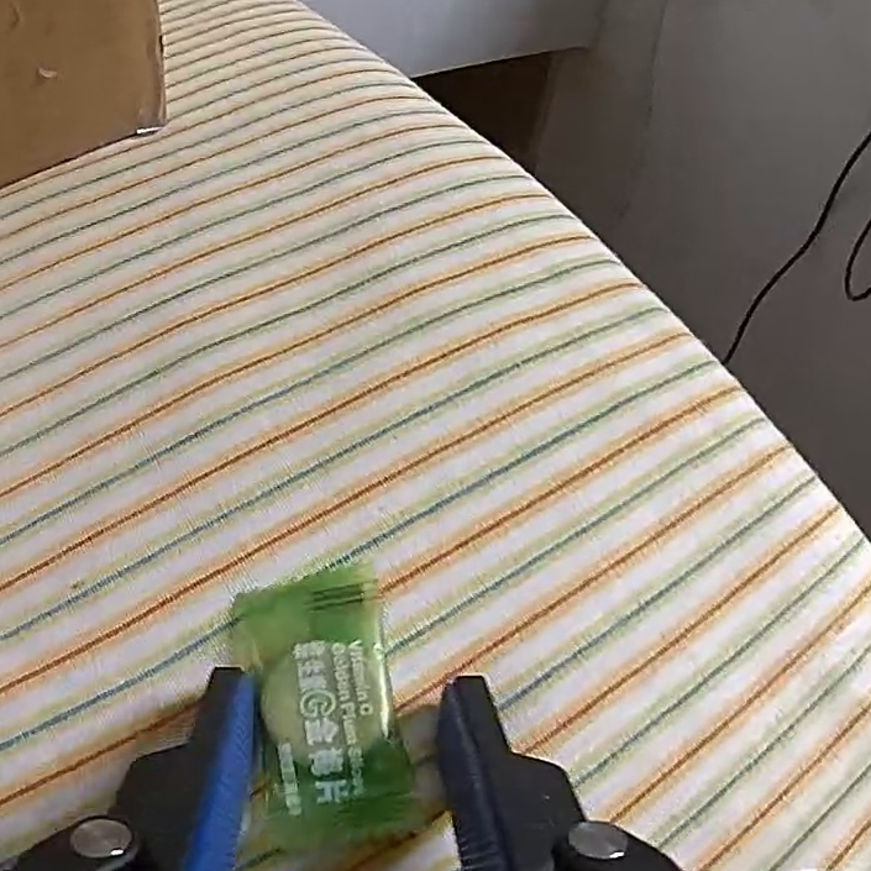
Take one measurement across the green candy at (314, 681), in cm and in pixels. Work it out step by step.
Real size ≈ 4.3 cm
Endpoints: (295, 583), (346, 842)
Size in pixels = √((346 - 295)² + (842 - 583)²) = 264 px
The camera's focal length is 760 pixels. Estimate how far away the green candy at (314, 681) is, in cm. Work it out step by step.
Distance from the camera = focal length · real size / size in pixels = 760 · 4.3 / 264 = 12.4 cm
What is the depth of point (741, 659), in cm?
13.0
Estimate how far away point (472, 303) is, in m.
0.167
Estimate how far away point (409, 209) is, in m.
0.182
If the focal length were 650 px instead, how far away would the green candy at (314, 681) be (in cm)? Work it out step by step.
Distance from the camera = focal length · real size / size in pixels = 650 · 4.3 / 264 = 10.6 cm
